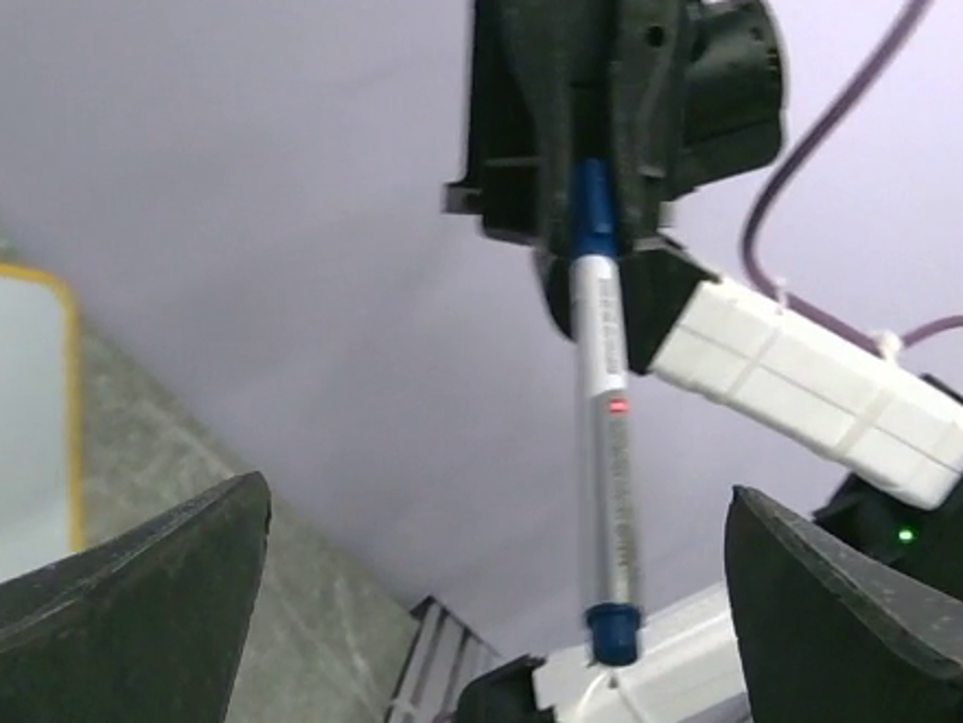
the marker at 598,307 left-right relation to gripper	right
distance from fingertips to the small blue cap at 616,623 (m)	0.029
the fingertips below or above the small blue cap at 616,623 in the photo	above
